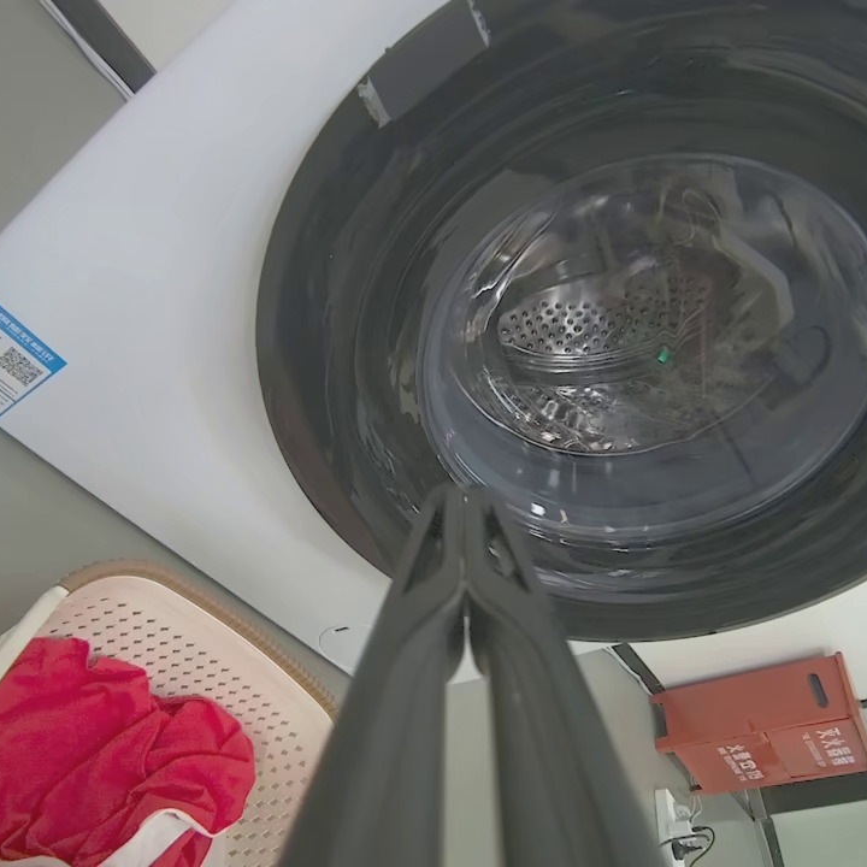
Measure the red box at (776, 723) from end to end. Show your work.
Real size ~ 44.6 cm
Edge pixels: (657, 738), (861, 713)
Size in pixels = sqrt((861 - 657)**2 + (738 - 713)**2) = 206 px
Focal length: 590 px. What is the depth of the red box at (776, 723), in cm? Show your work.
Depth = focal length * real size / size in pixels = 590 * 44.6 / 206 = 127.7 cm
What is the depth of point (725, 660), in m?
1.355
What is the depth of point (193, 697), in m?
0.480
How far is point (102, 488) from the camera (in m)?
0.491
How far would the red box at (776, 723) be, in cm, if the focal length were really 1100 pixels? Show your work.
Depth = focal length * real size / size in pixels = 1100 * 44.6 / 206 = 238.2 cm
